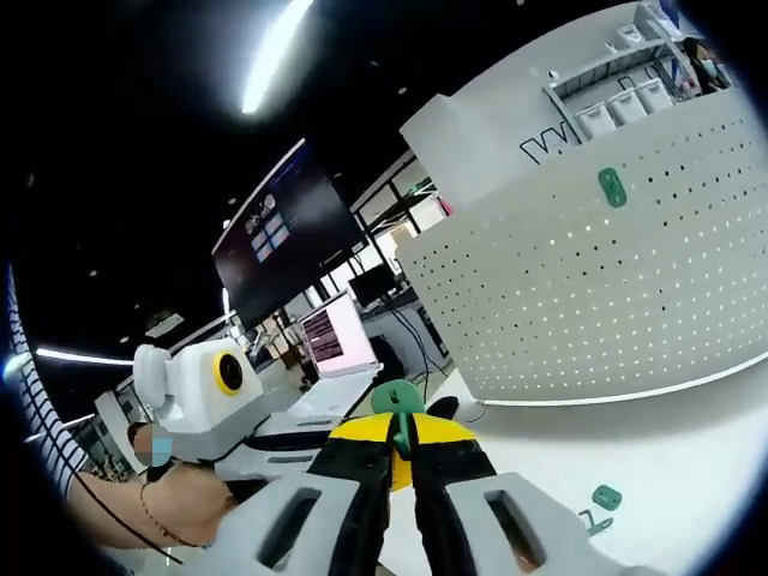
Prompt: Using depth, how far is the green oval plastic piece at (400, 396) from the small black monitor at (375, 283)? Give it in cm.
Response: 299.9 cm

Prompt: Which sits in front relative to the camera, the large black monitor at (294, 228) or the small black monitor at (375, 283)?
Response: the large black monitor

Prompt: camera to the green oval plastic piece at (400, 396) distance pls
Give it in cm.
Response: 12.2 cm

